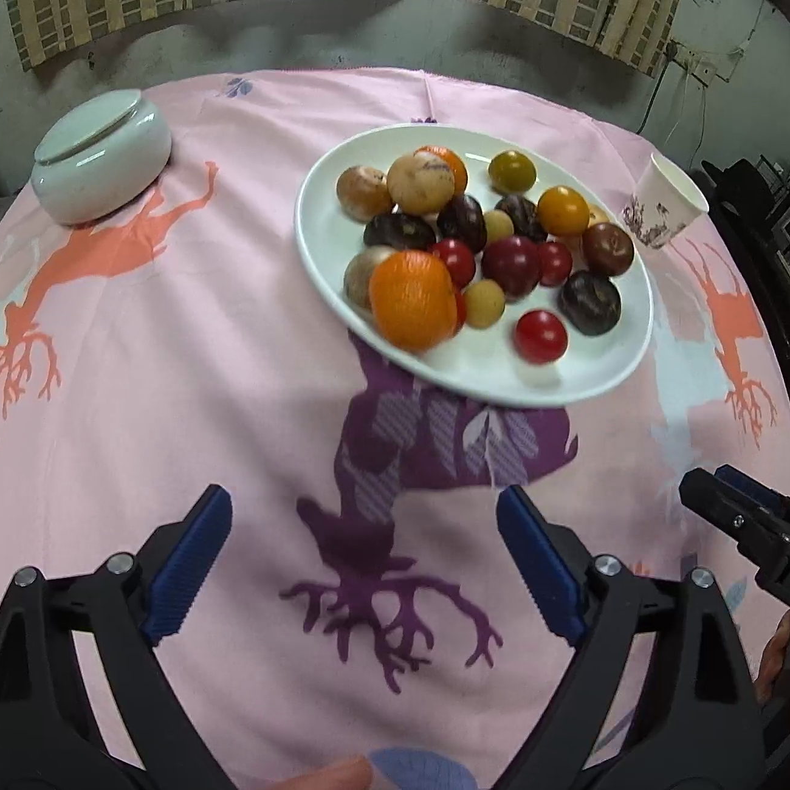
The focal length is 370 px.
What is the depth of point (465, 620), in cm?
15.3
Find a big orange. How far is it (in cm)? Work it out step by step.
Pixel: (411, 289)
Opposite edges: (403, 252), (423, 350)
Size in pixels = √((423 − 403)² + (350 − 252)²) = 100 px
Physical size ≈ 4.6 cm
Depth = focal length × physical size ÷ size in pixels = 370 × 4.6 ÷ 100 = 17.0 cm
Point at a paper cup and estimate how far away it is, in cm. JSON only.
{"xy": [654, 217], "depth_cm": 22.9}
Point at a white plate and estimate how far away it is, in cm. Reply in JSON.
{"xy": [482, 366], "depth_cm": 20.0}
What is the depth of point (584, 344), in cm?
21.1
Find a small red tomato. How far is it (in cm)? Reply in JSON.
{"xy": [539, 333], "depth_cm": 18.5}
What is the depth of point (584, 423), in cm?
19.7
